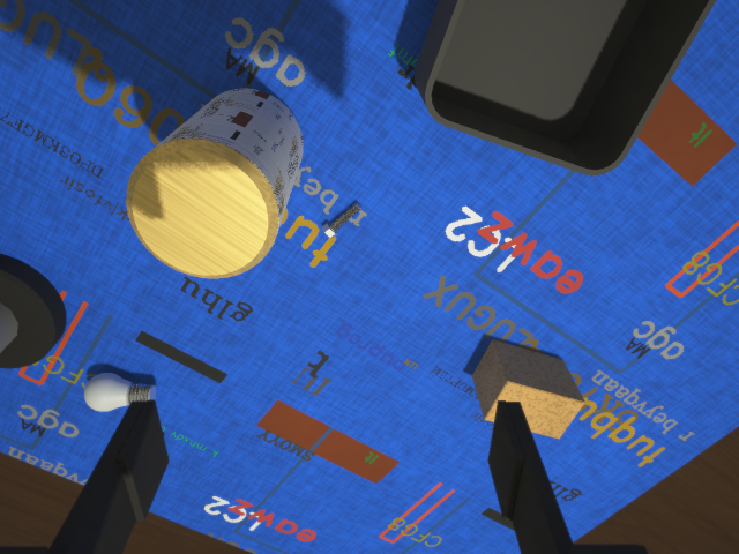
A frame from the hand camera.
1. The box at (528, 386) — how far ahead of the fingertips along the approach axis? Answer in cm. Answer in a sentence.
That'd be 18.7 cm.
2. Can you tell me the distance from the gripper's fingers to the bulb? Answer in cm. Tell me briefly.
Close to 32.4 cm.
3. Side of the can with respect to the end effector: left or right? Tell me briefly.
Hmm, left.
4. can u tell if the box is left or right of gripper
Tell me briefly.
right
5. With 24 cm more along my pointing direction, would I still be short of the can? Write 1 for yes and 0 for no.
0
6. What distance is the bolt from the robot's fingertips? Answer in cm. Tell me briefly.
22.9 cm.
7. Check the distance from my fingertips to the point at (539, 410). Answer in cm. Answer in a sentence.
Distance is 28.2 cm.
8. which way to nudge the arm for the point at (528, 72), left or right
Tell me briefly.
Right, that's it.
